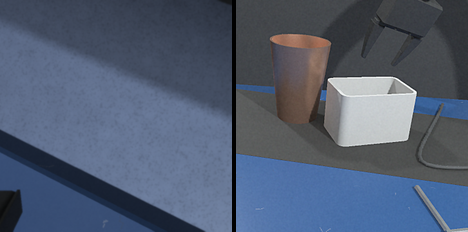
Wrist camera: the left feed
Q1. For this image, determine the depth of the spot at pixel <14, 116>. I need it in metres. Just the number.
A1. 1.231

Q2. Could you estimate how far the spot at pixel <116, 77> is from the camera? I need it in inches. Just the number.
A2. 44.5

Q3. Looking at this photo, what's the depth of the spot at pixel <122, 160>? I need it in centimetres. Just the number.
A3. 112.3

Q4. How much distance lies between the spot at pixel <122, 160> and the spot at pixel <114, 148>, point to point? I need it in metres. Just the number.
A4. 0.042

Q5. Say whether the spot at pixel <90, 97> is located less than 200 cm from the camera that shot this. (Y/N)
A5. Y.

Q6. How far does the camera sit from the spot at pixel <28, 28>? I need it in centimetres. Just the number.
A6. 121.8

